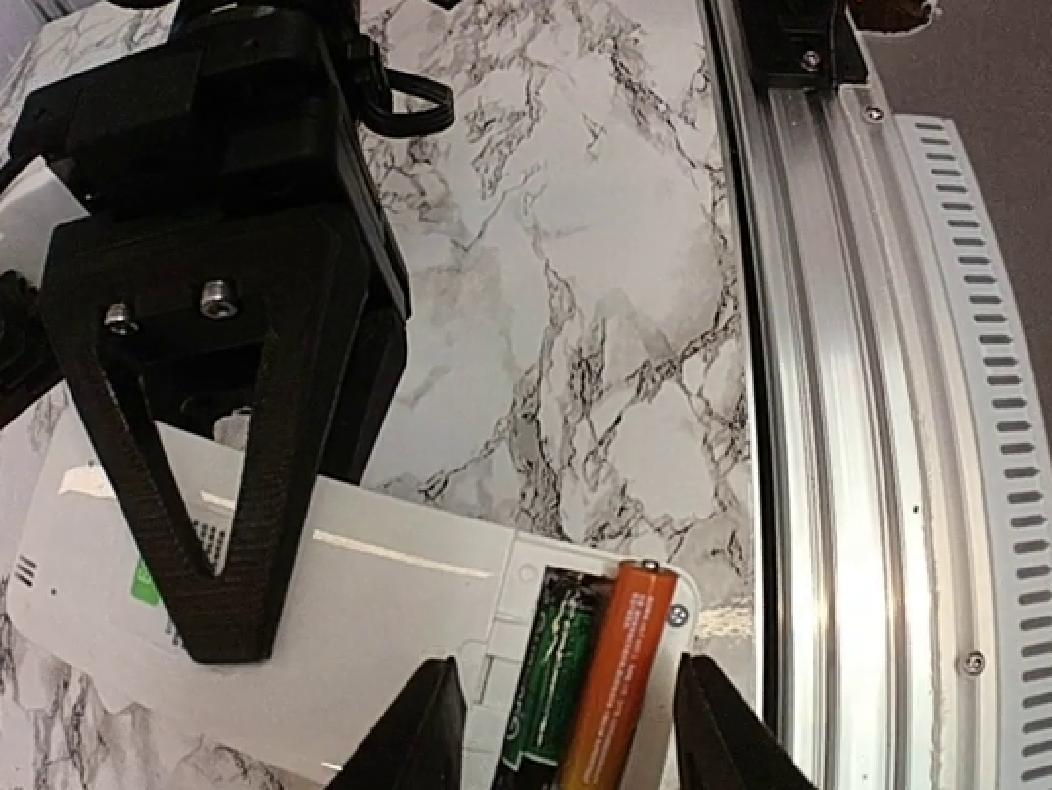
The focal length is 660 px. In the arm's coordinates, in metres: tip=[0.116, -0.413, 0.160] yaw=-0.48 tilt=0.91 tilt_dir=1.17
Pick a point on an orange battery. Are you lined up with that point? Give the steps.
Orange battery: at (641, 596)
Going straight down, the gripper lands at: (573, 687)
Offset right in the image ≈ 0.012 m
Offset up in the image ≈ 0.014 m
Image right, in the arm's axes = (cos(yaw), sin(yaw)) = (cos(-0.48), sin(-0.48)) = (0.887, -0.462)
Image up, in the arm's axes = (-sin(yaw), cos(yaw)) = (0.462, 0.887)
Move = offset right · image right + offset up · image up = 0.012 · (0.887, -0.462) + 0.014 · (0.462, 0.887) = (0.017, 0.007) m
Goal = tip + move = (0.116, -0.413) + (0.017, 0.007) = (0.133, -0.406) m
Length of the move = √(0.017² + 0.007²) = 0.018 m
Lined up (within 0.02 m)? 0.018 < 0.02, so yes
